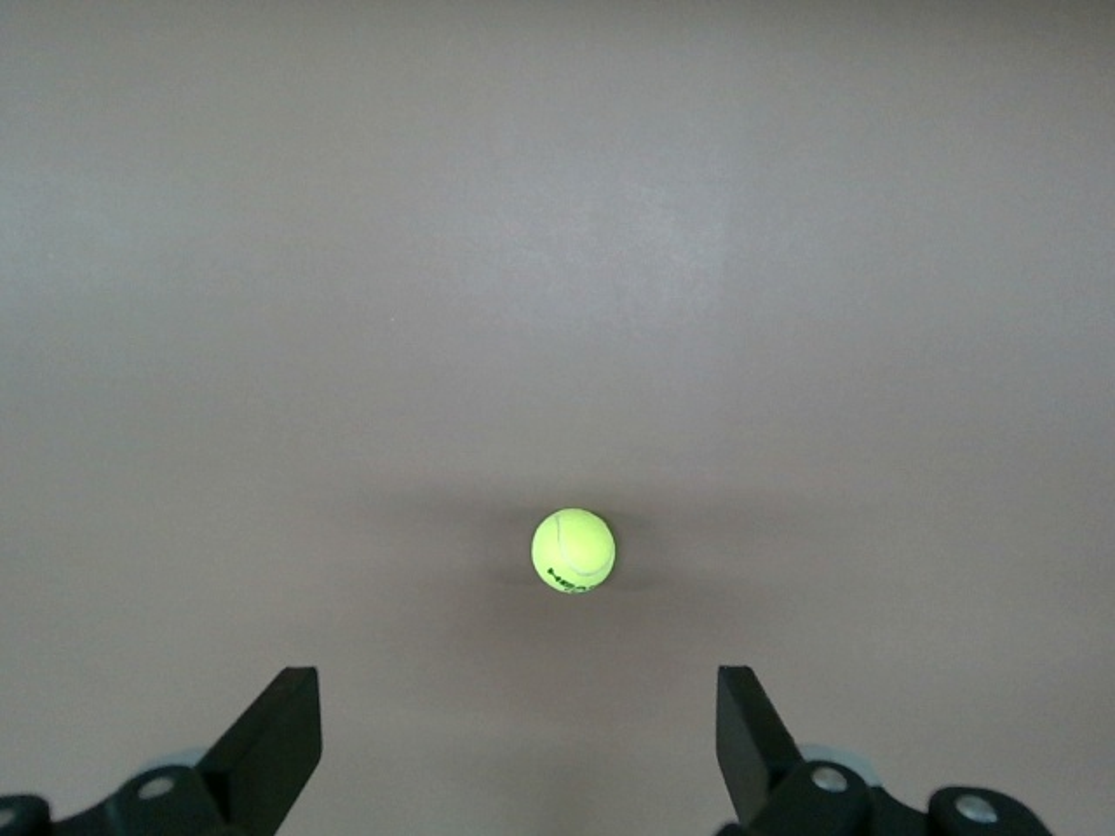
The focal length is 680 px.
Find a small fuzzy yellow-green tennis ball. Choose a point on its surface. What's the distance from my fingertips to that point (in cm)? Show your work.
Where the fingertips would meet: pixel (520, 680), depth ≈ 16.4 cm
Small fuzzy yellow-green tennis ball: pixel (575, 544), depth ≈ 50.6 cm
Ahead = object depth − fingertip depth = 50.6 − 16.4 = 34.2 cm
Right of the fingertips ≈ 2.0 cm
Down from the fingertips ≈ 2.7 cm
Total distance = √(ahead² + right² + down²) = √(34.2² + 2.0² + 2.7²) = 34.4 cm
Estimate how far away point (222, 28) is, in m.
0.544
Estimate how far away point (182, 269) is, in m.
0.571
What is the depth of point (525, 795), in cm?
60.8
